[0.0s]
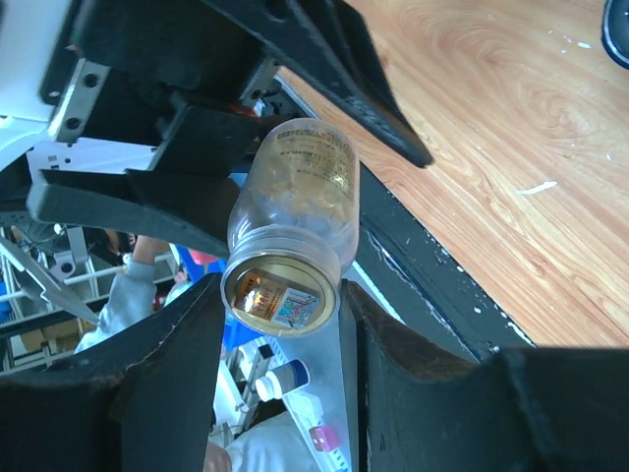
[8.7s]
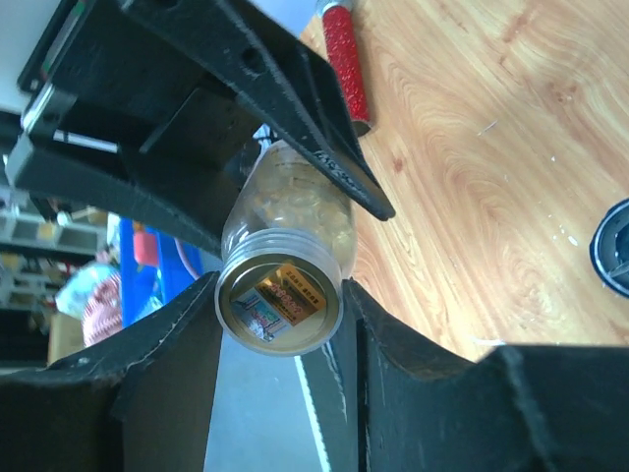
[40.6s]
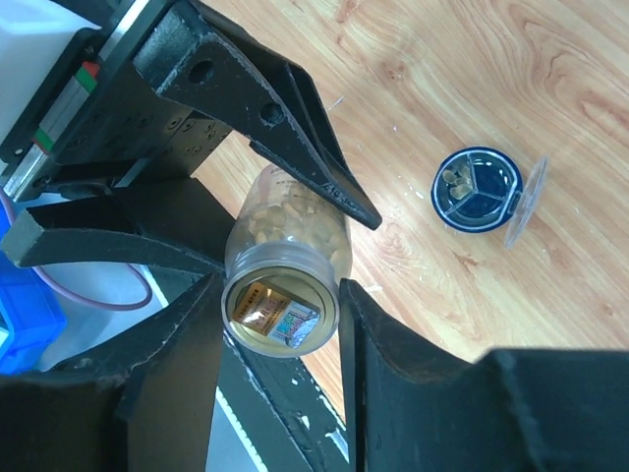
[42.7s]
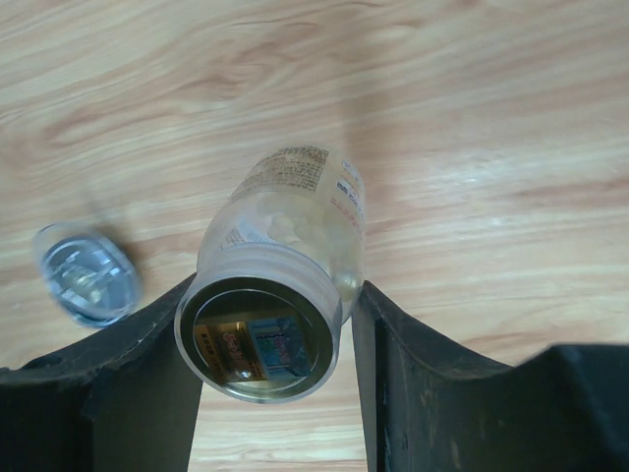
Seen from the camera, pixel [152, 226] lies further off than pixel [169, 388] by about 0.20 m.
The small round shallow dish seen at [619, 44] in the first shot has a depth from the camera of 0.27 m.
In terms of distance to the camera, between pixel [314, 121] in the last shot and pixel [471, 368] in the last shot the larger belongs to pixel [314, 121] in the last shot.
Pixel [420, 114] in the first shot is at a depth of 0.43 m.
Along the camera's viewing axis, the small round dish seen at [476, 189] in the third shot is 0.37 m out.
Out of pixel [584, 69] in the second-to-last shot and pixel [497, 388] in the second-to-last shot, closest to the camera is pixel [497, 388] in the second-to-last shot.
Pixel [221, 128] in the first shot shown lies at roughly 0.19 m from the camera.
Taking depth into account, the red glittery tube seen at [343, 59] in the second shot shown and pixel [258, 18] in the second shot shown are 0.41 m apart.
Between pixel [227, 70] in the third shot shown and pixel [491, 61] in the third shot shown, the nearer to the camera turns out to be pixel [227, 70] in the third shot shown.
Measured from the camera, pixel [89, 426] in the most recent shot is 0.06 m away.
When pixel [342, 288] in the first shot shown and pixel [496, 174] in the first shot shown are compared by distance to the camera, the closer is pixel [342, 288] in the first shot shown.
